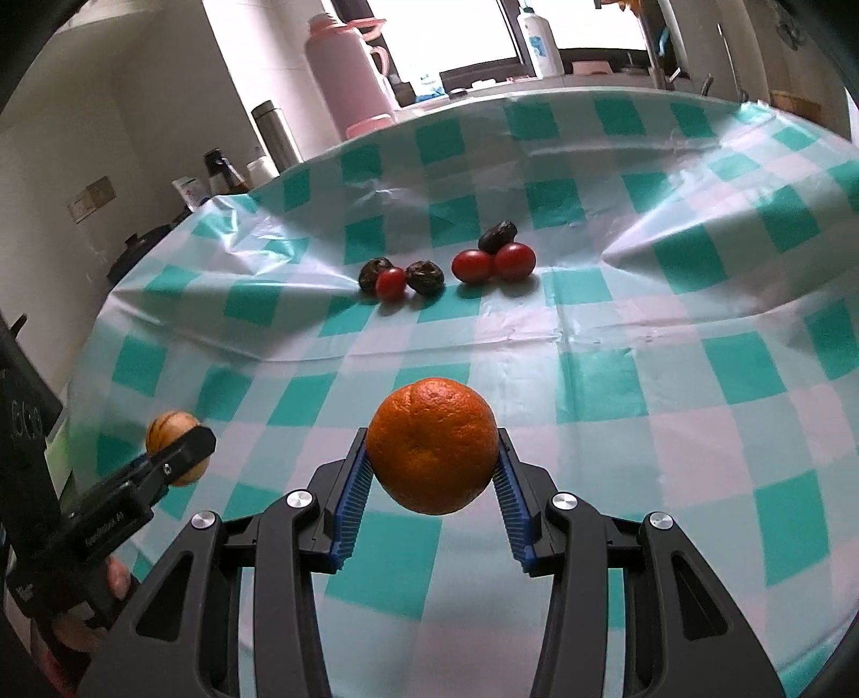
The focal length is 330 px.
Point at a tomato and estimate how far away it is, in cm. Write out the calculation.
Location: (471, 265)
Edges: (451, 267), (493, 267)
Apparent size = 493 - 451 = 42 px
Physical size ≈ 4.0 cm
Distance from the camera = focal length * physical size / apparent size = 330 * 4.0 / 42 = 31.4 cm
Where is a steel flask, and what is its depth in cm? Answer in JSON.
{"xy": [274, 134], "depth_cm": 53.4}
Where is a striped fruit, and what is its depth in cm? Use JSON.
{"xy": [170, 429], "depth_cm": 13.9}
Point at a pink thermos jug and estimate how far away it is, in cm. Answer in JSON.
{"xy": [349, 80], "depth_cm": 46.1}
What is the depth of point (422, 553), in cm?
14.5
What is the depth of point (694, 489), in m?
0.12
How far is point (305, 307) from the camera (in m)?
0.34
